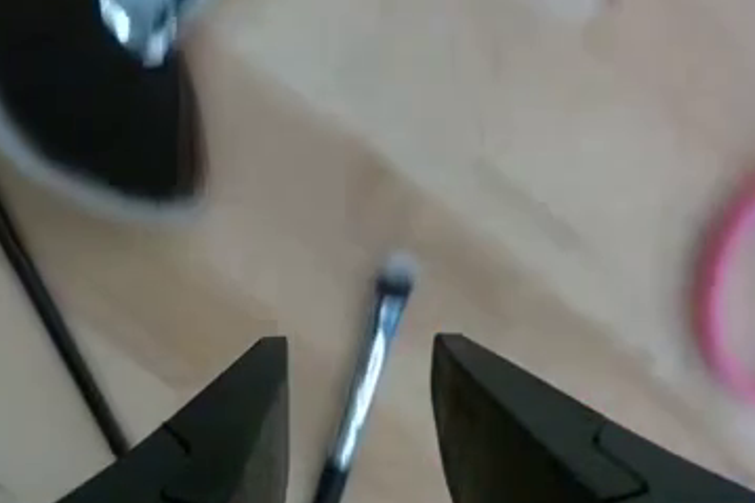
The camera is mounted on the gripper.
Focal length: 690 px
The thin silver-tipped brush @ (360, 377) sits 7.5 cm from the gripper's fingertips.
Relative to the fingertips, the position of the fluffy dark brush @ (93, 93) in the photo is higher.
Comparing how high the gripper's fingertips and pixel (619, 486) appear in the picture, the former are higher.
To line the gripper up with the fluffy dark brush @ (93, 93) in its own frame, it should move 6.3 cm to the left and 3.5 cm up.
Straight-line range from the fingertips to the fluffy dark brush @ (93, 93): 10.3 cm.
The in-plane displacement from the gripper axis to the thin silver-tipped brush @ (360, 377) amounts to 0.3 cm to the right and 3.8 cm down.
